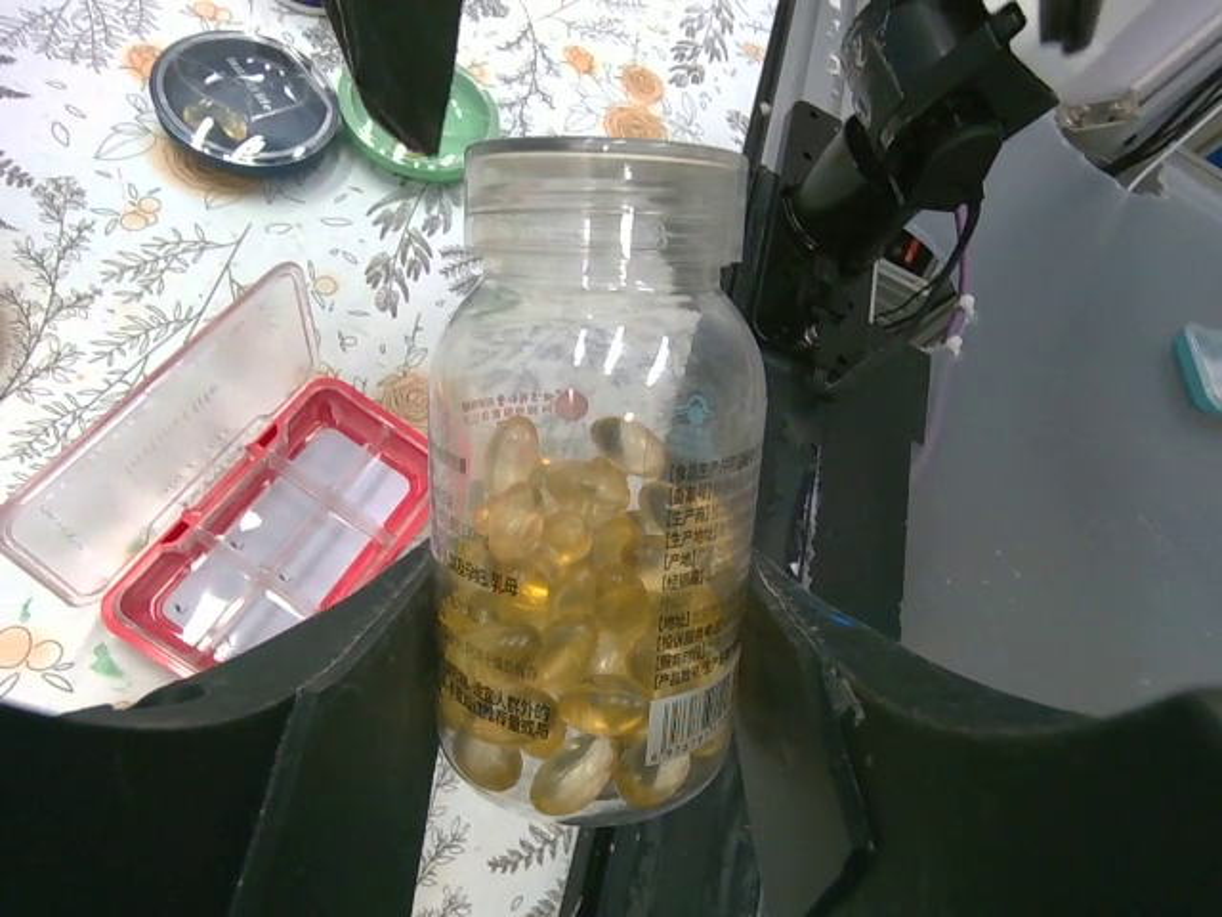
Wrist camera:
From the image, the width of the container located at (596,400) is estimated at 5 cm.
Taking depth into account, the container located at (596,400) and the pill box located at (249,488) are 21 cm apart.
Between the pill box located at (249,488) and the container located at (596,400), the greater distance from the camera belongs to the pill box.
